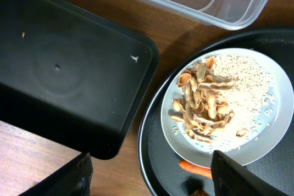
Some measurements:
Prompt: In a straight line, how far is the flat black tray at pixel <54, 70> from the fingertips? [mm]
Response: 238

